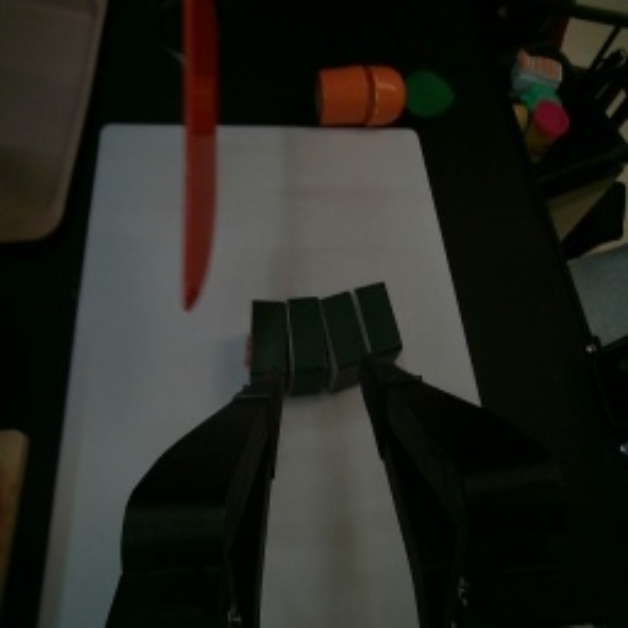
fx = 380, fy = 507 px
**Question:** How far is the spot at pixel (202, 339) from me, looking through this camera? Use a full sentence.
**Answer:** Measured from the camera, the spot at pixel (202, 339) is 24.8 cm away.

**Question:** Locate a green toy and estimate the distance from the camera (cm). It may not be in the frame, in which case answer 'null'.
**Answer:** (437, 94), 35.7 cm

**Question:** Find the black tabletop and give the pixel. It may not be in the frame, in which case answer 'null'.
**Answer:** (526, 246)

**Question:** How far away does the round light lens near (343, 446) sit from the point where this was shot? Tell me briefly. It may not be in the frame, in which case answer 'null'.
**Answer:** null

